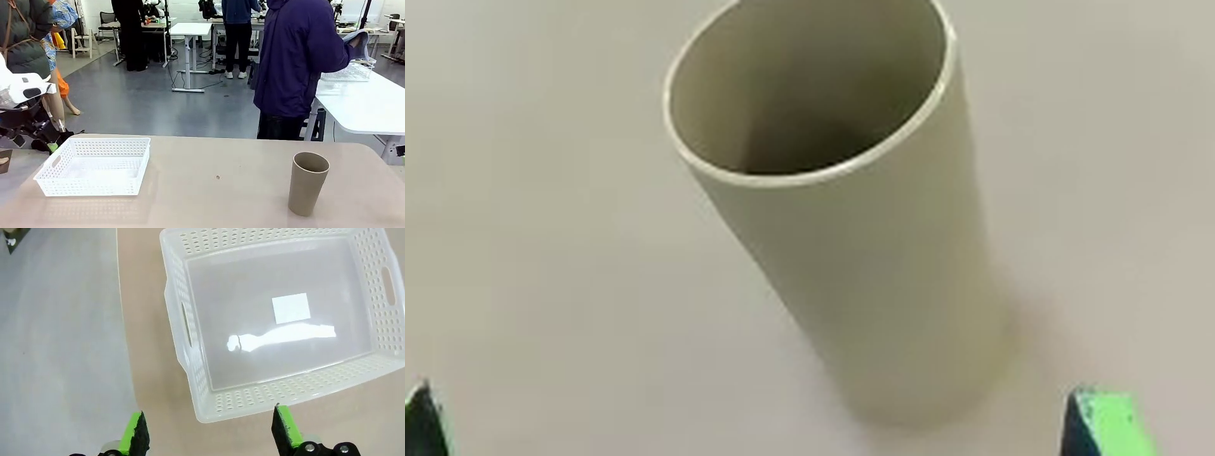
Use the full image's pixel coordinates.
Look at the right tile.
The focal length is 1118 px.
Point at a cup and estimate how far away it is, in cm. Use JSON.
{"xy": [831, 180], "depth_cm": 28.6}
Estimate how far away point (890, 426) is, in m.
0.40
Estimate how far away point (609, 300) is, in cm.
48.1
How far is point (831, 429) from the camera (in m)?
0.40
